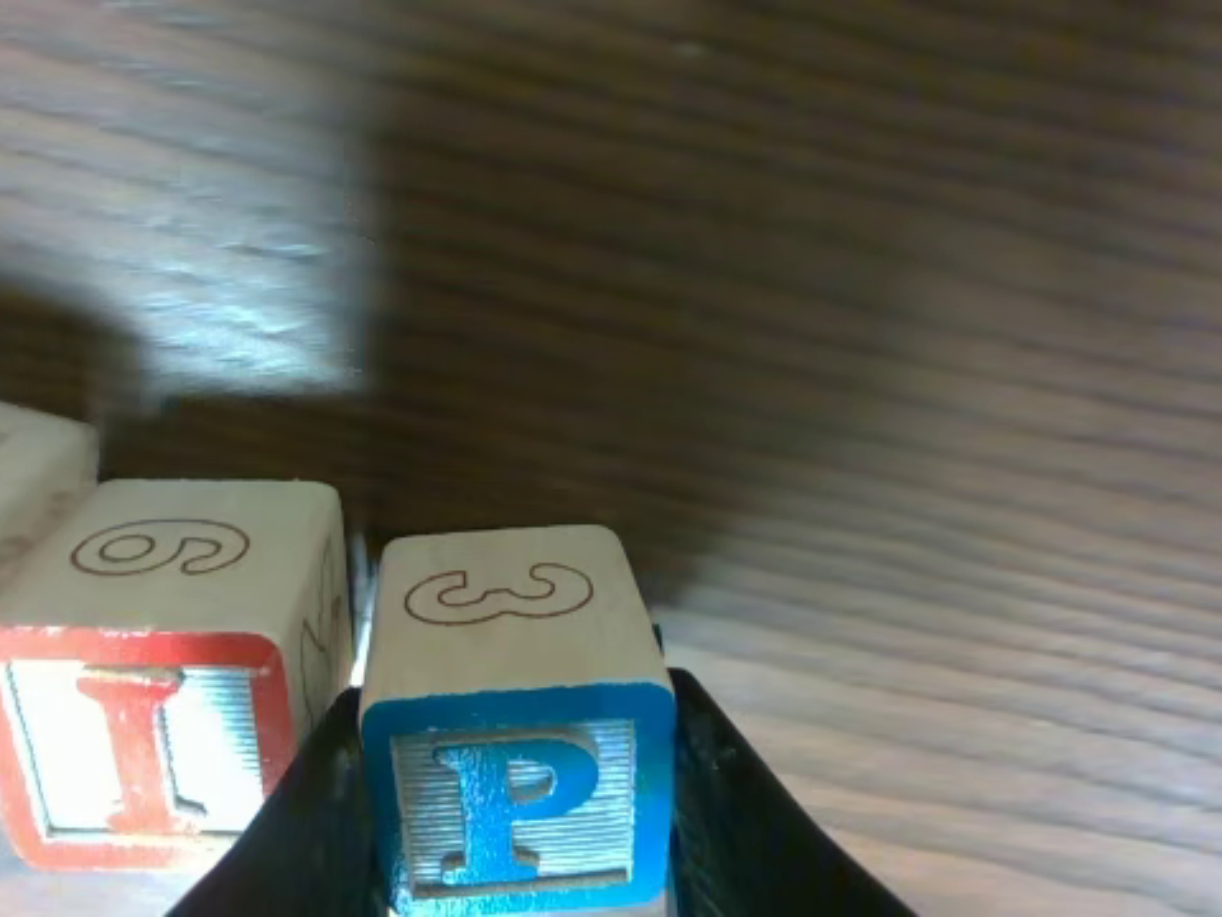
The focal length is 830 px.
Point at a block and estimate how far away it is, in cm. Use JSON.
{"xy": [515, 701], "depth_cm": 7.5}
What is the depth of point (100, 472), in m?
0.099
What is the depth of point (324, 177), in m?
0.085
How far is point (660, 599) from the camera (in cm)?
10.7
